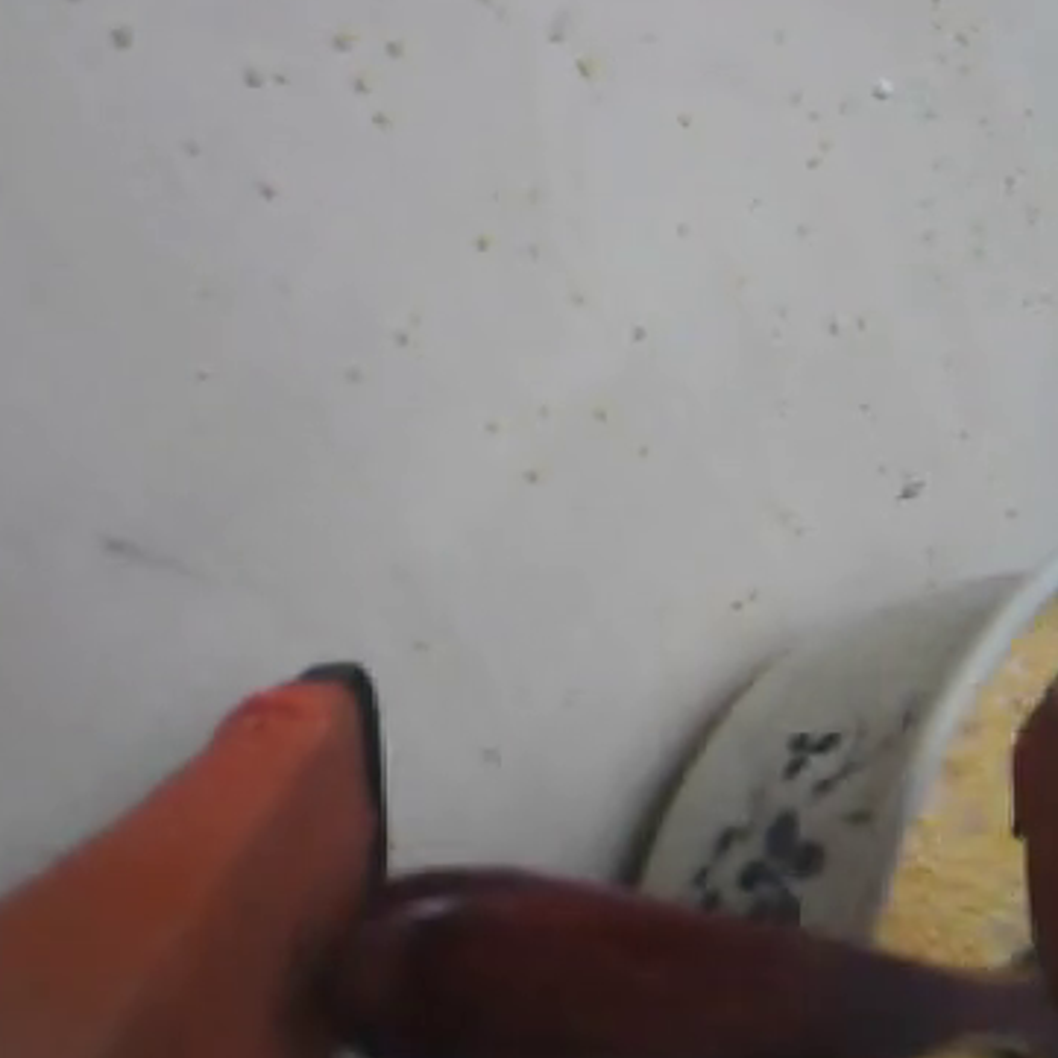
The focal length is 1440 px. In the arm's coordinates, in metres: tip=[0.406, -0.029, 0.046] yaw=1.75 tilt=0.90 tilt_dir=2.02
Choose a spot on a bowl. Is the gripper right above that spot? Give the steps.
Bowl: at (801, 830)
Spot straight below the gripper: (324, 638)
Offset right in the picture ≈ 0.031 m
Offset up in the picture ≈ -0.021 m
Picture right, in the arm's axes = (cos(yaw), sin(yaw)) = (cos(1.75), sin(1.75)) = (-0.178, 0.984)
Picture up, in the arm's axes = (-sin(yaw), cos(yaw)) = (-0.984, -0.178)
Move = offset right × picture right + offset up × picture up = 0.031 × (-0.178, 0.984) + (-0.021) × (-0.984, -0.178) = (0.015, 0.034) m
Target = tip + move = (0.406, -0.029) + (0.015, 0.034) = (0.421, 0.005) m
Length of the move = √(0.015² + 0.034²) = 0.037 m
Lined up (within 0.02 m)? 0.037 ≥ 0.02, so no
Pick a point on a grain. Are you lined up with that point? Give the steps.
Grain: at (971, 874)
Spot straight below the gripper: (324, 638)
Offset right in the picture ≈ 0.056 m
Offset up in the picture ≈ -0.034 m
Picture right, in the arm's axes = (cos(yaw), sin(yaw)) = (cos(1.75), sin(1.75)) = (-0.178, 0.984)
Picture up, in the arm's axes = (-sin(yaw), cos(yaw)) = (-0.984, -0.178)
Move = offset right × picture right + offset up × picture up = 0.056 × (-0.178, 0.984) + (-0.034) × (-0.984, -0.178) = (0.023, 0.061) m
Target = tip + move = (0.406, -0.029) + (0.023, 0.061) = (0.429, 0.032) m
Length of the move = √(0.023² + 0.061²) = 0.065 m
Lined up (within 0.02 m)? 0.065 ≥ 0.02, so no
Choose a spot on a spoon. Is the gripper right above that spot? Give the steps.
Spoon: at (622, 983)
Spot straight below the gripper: (324, 638)
Offset right in the picture ≈ -0.019 m (measured parallel to the ground, though from here the point appears right of the landing spot)
Offset up in the picture ≈ -0.008 m
Picture right, in the arm's axes = (cos(yaw), sin(yaw)) = (cos(1.75), sin(1.75)) = (-0.178, 0.984)
Picture up, in the arm's axes = (-sin(yaw), cos(yaw)) = (-0.984, -0.178)
Move = offset right × picture right + offset up × picture up = -0.019 × (-0.178, 0.984) + (-0.008) × (-0.984, -0.178) = (0.011, -0.017) m
Target = tip + move = (0.406, -0.029) + (0.011, -0.017) = (0.417, -0.046) m
Length of the move = √(0.011² + (-0.017)²) = 0.02025 m
Lined up (within 0.02 m)? 0.02025 ≥ 0.02, so no
